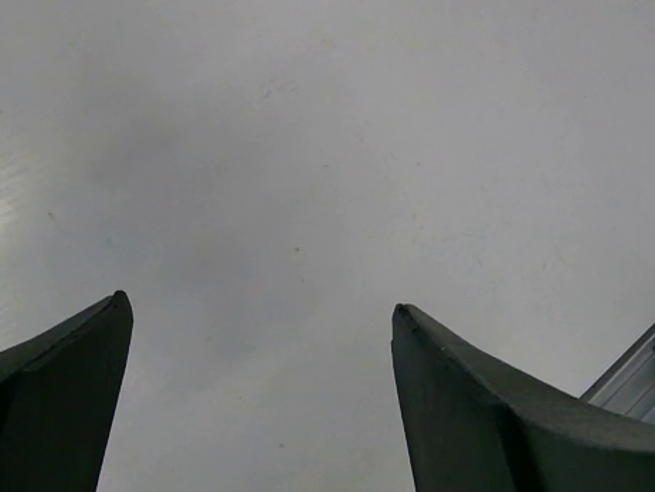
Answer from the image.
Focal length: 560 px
1. depth from camera for the surface at x=591, y=380
It's roughly 0.558 metres from the lens.
2. How far from the camera would you say the surface at x=138, y=453 is?
Estimated at 0.353 metres.
3. The surface at x=63, y=288 and the surface at x=523, y=288: which one is nearer to the camera?
Going with the surface at x=63, y=288.
4. Depth order question: does the surface at x=333, y=318 come after the surface at x=620, y=145 going away from the camera? (yes/no)
No
